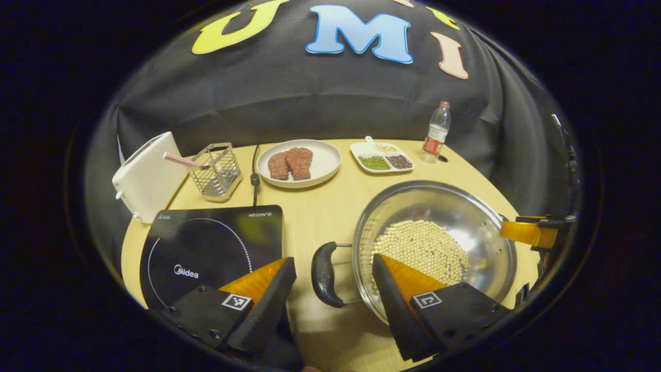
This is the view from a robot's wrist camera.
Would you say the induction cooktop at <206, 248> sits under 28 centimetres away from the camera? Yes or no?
Yes.
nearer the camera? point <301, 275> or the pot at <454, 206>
Point <301, 275>.
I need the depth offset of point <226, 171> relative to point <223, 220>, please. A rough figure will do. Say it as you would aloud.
Twelve centimetres.
